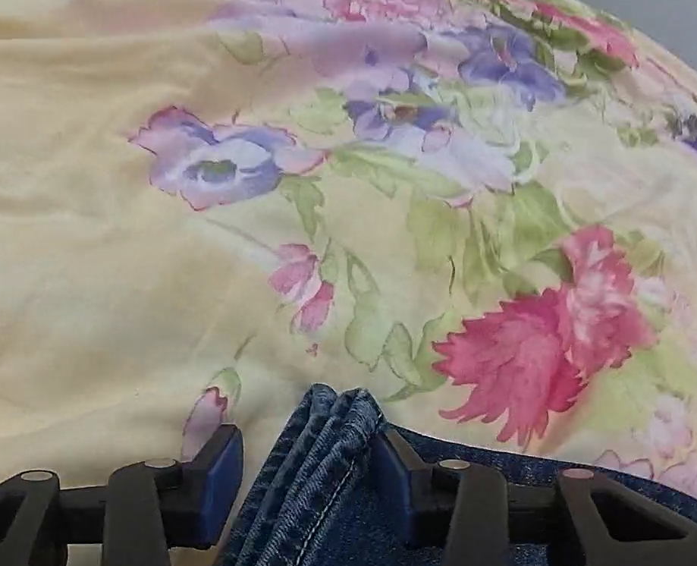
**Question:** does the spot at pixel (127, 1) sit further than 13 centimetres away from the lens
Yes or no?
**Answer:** Yes.

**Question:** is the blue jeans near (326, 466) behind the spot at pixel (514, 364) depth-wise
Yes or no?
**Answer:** No.

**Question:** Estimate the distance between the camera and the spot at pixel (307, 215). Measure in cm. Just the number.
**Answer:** 19.7

